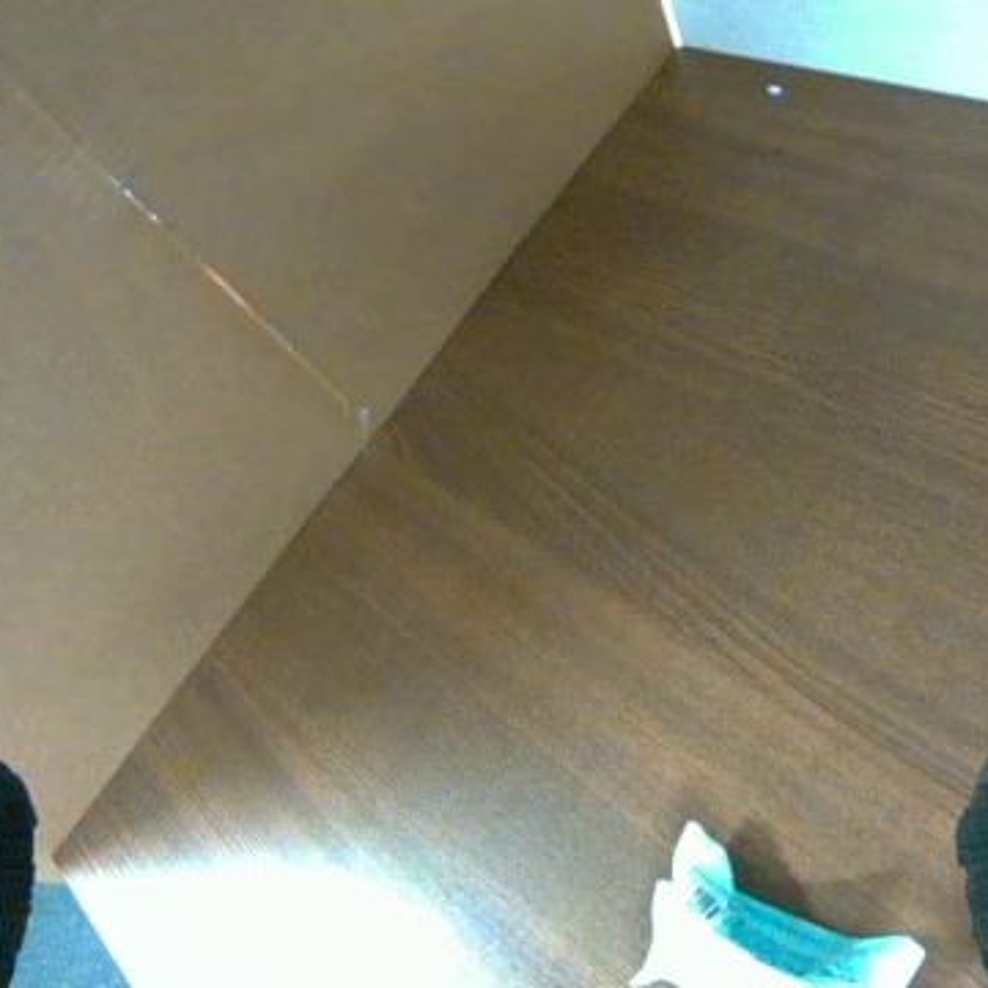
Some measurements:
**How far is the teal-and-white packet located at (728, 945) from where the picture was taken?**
413 mm

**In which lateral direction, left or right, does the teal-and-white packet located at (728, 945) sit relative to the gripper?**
right

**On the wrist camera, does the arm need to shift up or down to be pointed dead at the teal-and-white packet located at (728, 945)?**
down

